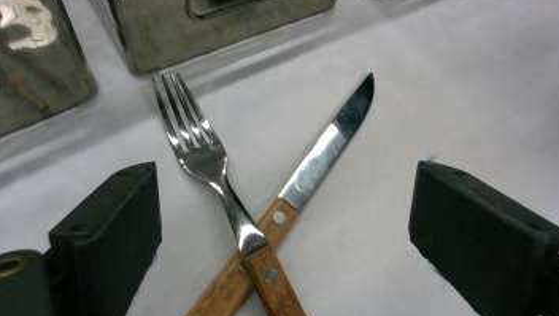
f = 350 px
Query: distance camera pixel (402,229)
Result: Approx. 0.184 metres.
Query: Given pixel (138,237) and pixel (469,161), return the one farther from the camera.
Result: Pixel (469,161).
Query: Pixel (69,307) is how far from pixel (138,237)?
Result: Approx. 0.022 metres.
